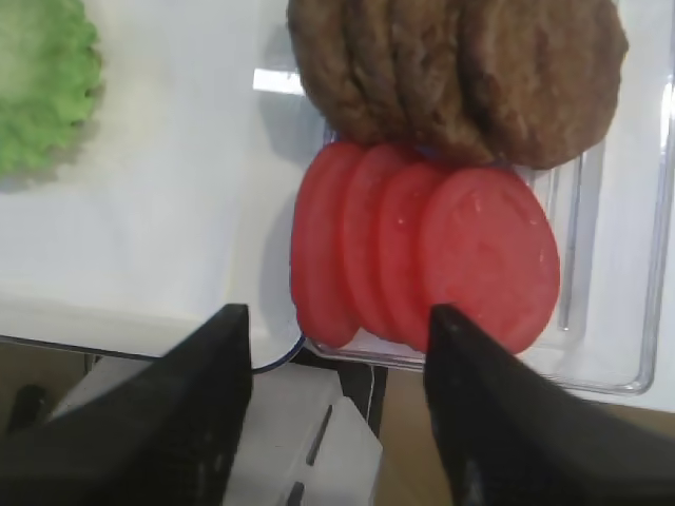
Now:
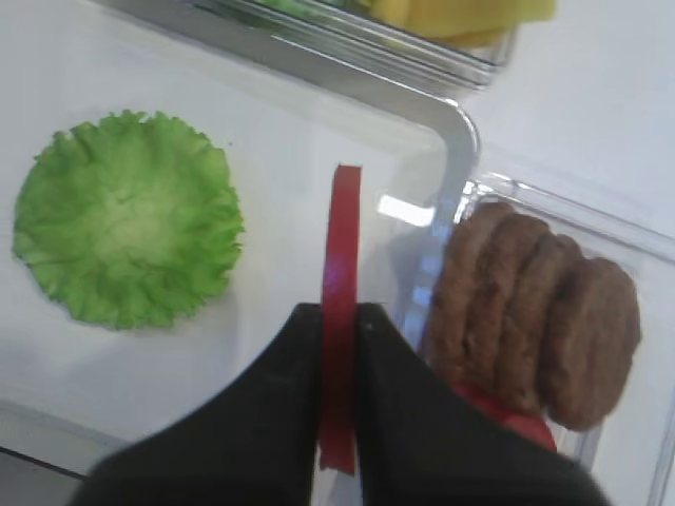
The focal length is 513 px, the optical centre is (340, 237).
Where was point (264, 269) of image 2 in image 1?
[151, 88]
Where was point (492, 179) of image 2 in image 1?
out of view
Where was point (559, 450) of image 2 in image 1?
[548, 214]
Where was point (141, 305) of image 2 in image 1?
[14, 150]
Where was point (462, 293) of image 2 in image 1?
[319, 2]
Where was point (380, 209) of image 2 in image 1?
out of view
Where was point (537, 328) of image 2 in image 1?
[438, 29]
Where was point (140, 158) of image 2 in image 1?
out of view
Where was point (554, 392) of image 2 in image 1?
[488, 115]
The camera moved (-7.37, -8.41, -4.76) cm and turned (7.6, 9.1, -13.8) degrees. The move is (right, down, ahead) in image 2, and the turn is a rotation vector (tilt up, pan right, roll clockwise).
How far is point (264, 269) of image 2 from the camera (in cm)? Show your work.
Same point in image 1: (151, 88)
Lens distortion: small
Corrected for the turn = (151, 88) rotated by (-7.6, -9.1, 13.8) degrees = (97, 100)
Disparity in y = 100 - 269 = -169 px
Pixels from centre = 100 - 237 = -137 px
Depth = (focal length * move down - pixels from centre * move ahead) / disparity = (513 * (-8.41) - (-137) * (-4.76)) / (-169) = (-4314.33 - 652.12) / (-169) = -4966.45 / (-169) = 29.4 cm
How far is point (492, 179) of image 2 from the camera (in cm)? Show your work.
Same point in image 1: out of view, so can't triangulate
Depth by eye ≈ 31.4 cm
